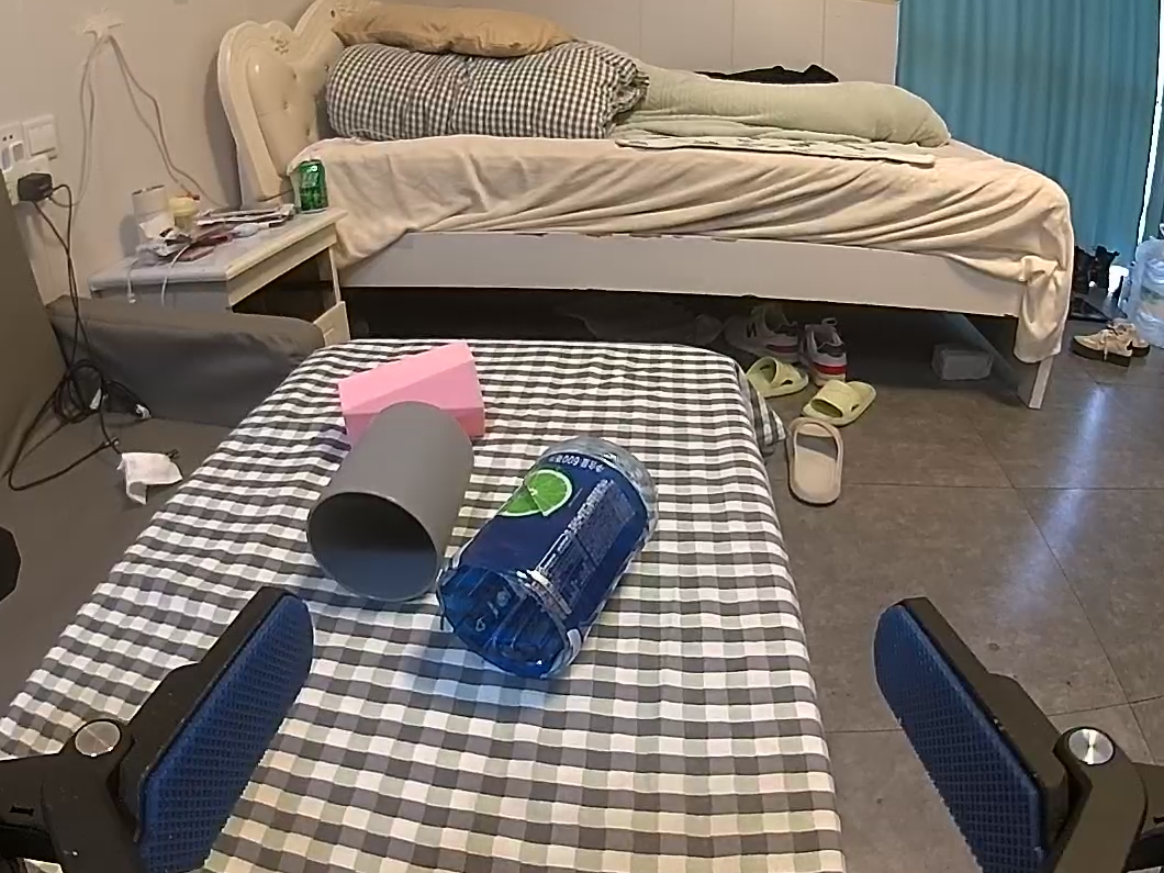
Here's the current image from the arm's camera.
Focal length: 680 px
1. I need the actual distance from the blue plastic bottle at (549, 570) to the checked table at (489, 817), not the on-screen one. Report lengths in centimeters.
around 10.4 centimeters
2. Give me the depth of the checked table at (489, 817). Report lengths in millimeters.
around 221 millimeters
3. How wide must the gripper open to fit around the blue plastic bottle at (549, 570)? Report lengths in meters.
around 0.061 meters
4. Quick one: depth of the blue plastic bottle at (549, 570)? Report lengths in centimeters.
around 26.8 centimeters
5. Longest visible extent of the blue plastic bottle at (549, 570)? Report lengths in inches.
around 4.8 inches
